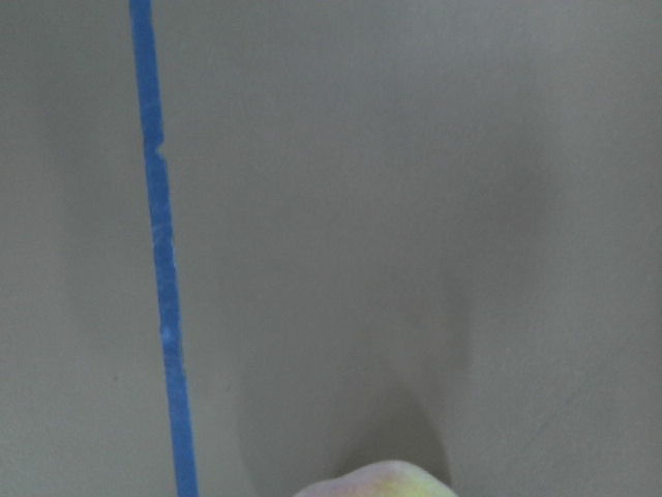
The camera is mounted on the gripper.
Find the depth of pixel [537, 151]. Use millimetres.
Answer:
193
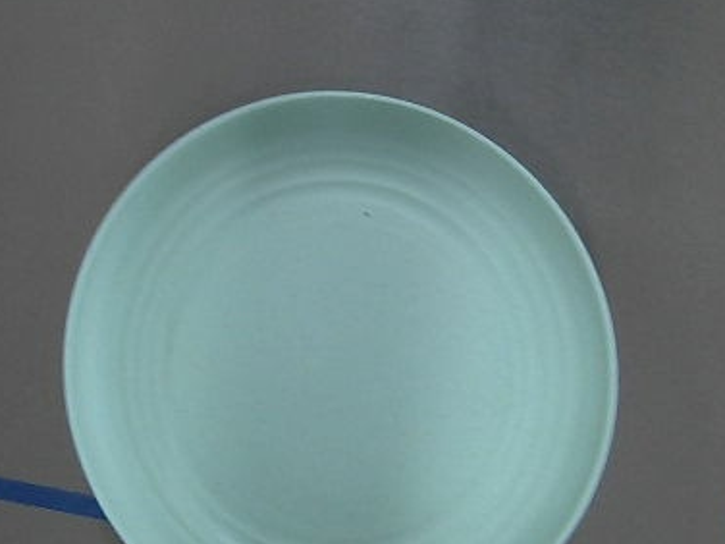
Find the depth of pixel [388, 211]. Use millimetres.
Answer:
396
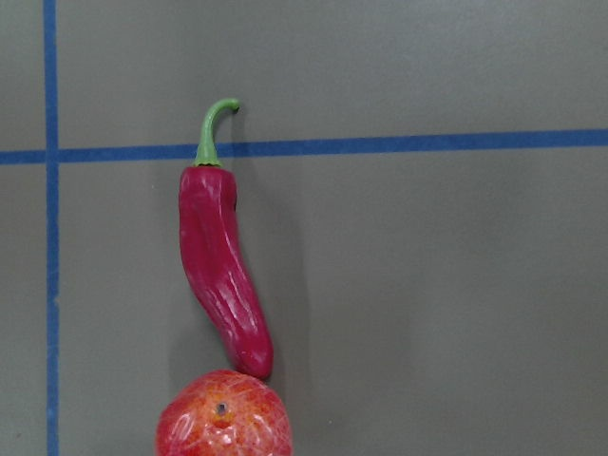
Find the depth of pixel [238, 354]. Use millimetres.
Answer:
266
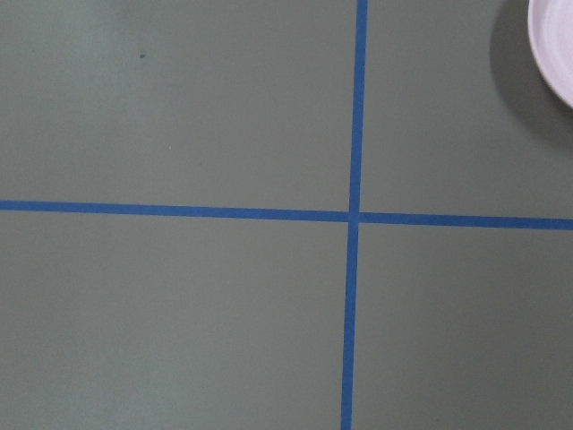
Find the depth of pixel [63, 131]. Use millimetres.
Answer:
426
